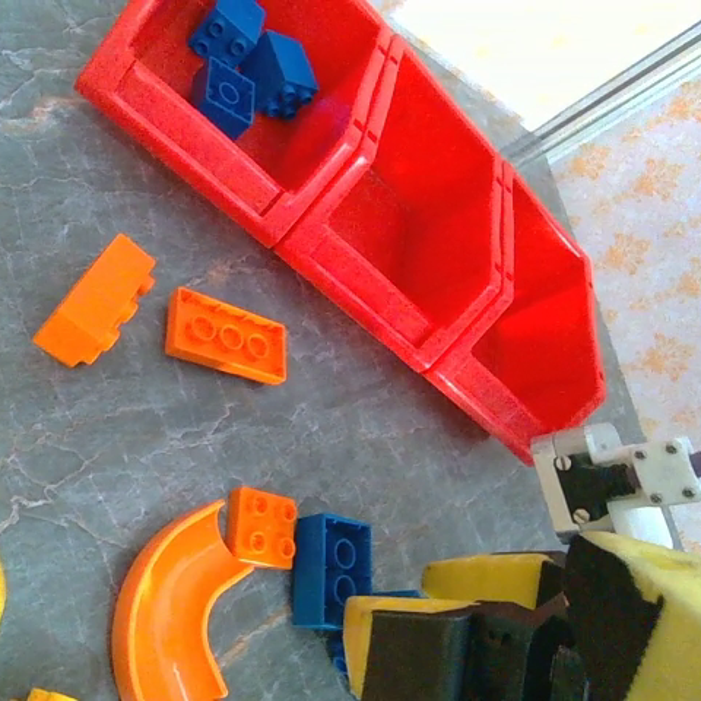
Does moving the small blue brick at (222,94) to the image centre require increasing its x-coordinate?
yes
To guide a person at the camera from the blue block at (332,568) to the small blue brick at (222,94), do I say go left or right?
left
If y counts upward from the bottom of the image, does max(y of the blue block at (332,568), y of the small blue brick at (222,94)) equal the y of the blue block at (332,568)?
no
